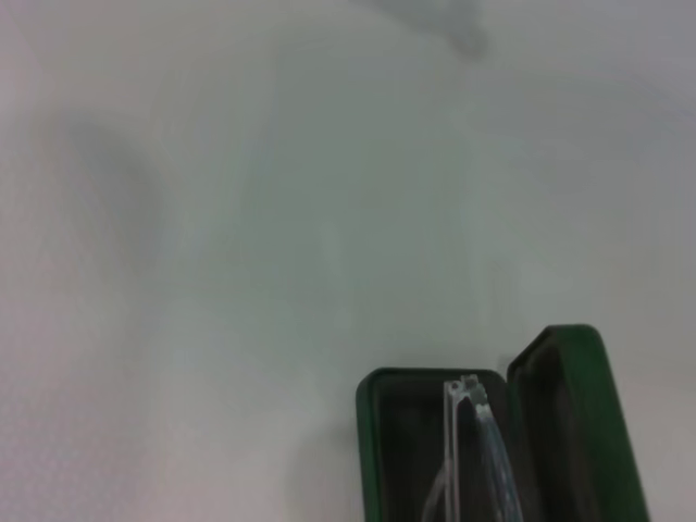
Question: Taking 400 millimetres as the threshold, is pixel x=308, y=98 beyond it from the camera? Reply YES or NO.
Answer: NO

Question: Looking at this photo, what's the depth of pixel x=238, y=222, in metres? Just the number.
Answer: 0.290

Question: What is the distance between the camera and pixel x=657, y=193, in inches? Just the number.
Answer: 15.7

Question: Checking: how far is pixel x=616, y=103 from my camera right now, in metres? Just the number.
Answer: 0.418

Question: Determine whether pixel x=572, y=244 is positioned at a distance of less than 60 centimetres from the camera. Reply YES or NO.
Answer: YES

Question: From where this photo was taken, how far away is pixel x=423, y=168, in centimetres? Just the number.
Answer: 33.8

